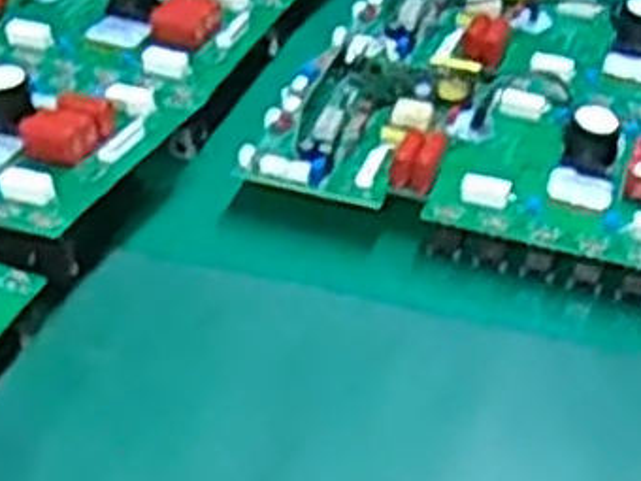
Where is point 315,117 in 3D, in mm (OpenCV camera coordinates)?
(-2, -60, 635)

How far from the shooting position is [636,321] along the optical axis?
0.591 metres

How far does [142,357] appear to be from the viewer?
543 mm

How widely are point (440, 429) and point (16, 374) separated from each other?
0.176m

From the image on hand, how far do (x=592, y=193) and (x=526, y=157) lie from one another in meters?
0.040

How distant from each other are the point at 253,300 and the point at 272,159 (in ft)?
0.249

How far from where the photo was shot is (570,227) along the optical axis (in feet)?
1.924

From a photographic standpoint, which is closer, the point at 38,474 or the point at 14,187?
the point at 38,474

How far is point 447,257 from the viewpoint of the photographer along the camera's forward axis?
61.0 centimetres

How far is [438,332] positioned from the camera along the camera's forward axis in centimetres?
57.7

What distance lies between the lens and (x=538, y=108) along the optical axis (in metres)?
0.655

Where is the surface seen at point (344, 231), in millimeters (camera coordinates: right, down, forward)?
(12, -5, 628)

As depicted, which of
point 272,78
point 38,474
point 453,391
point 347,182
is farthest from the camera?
point 272,78

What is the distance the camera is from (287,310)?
57.1 centimetres

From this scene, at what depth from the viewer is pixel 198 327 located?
1.833ft

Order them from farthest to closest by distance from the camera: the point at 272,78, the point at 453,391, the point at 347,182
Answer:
the point at 272,78 > the point at 347,182 > the point at 453,391

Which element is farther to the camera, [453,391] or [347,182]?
[347,182]

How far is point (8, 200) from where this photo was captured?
560 mm

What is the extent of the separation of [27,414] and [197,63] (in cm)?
22.4

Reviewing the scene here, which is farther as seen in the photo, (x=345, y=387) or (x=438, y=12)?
(x=438, y=12)

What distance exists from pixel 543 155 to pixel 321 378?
17.1cm

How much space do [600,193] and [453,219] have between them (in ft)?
0.235

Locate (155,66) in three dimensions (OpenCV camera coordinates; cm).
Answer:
(-8.4, -8.8, 65.6)
